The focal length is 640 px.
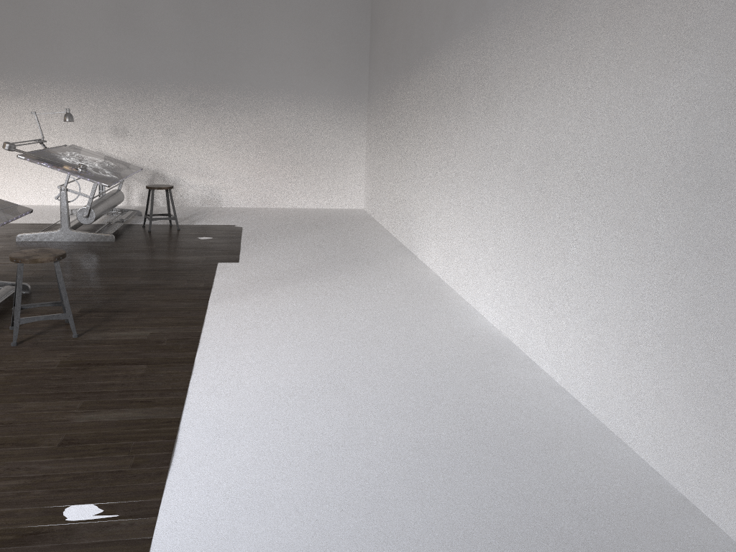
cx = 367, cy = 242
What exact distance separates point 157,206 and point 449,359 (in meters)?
6.70

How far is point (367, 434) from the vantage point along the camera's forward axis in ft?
9.58

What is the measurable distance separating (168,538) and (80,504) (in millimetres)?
415

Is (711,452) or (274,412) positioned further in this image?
(274,412)

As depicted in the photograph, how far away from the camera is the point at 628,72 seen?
2.92 metres

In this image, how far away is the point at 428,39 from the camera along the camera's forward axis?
6259 millimetres

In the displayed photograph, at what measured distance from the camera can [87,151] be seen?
8.21m

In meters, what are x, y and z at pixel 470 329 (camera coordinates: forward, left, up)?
(4.43, -0.71, -0.60)

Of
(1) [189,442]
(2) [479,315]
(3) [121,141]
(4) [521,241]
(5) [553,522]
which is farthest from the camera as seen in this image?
(3) [121,141]

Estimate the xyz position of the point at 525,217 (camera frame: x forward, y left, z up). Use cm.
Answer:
(402, -99, 16)

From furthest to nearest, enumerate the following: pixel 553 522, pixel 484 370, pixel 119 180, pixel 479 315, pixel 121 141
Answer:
pixel 121 141 > pixel 119 180 > pixel 479 315 > pixel 484 370 > pixel 553 522

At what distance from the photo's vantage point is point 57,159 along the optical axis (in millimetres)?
6892

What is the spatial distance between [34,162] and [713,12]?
6.14 meters

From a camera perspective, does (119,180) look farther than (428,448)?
Yes

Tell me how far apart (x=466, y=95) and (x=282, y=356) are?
264cm

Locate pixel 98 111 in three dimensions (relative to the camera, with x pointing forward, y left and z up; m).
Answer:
(8.99, 3.81, 1.86)

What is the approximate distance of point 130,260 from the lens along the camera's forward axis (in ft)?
19.8

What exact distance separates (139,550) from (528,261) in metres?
2.71

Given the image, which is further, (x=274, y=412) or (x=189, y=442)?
(x=274, y=412)

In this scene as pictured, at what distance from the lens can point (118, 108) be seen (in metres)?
9.03

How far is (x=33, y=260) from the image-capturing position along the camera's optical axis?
380cm

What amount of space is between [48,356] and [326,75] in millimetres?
6669

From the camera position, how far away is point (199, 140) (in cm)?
931
